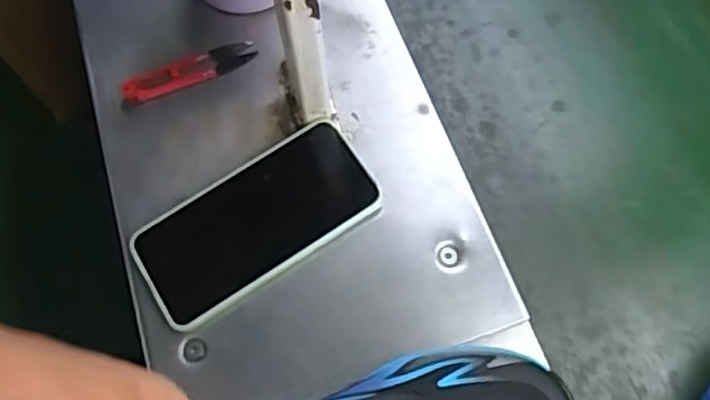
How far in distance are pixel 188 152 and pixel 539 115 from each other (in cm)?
26.3

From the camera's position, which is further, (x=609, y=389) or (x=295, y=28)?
(x=609, y=389)

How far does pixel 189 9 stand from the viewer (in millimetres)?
542

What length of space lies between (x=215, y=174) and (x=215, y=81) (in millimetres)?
78

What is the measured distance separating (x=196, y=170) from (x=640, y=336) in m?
0.319

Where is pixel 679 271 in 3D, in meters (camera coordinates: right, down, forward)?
(0.219, 0.048, 0.462)

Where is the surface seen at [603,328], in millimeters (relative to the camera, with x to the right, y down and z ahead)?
(163, 84, 453)

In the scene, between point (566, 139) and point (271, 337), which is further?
point (566, 139)

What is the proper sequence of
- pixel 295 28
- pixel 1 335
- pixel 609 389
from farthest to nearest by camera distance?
pixel 609 389 > pixel 295 28 > pixel 1 335

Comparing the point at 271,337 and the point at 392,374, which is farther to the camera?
the point at 271,337

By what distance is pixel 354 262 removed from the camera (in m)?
0.453

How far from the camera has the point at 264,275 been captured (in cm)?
43.7

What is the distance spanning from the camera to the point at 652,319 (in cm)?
45.3

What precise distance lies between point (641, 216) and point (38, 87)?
42.81 inches

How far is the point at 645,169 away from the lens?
0.484 metres

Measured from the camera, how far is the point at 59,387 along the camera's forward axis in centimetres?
24.2

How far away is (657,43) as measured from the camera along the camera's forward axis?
0.521 metres

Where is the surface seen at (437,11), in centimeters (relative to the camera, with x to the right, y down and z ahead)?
(6.8, -15.6, 54.3)

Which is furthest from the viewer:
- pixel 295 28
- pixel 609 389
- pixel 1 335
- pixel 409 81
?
pixel 409 81

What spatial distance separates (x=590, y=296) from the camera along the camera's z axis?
461 millimetres

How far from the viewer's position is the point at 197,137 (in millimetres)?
489

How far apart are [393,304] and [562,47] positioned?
0.804 ft

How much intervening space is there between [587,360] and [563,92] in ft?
0.650
